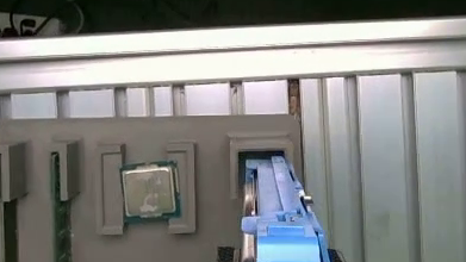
> Could you figure out which of the memory stick and the disk is farther away?
The memory stick.
> What does the processor measure across?
3.5cm.
> The processor is how far from the camera?
30.4cm.
> Tell me the distance from the camera to the grey holder.
31.8cm.
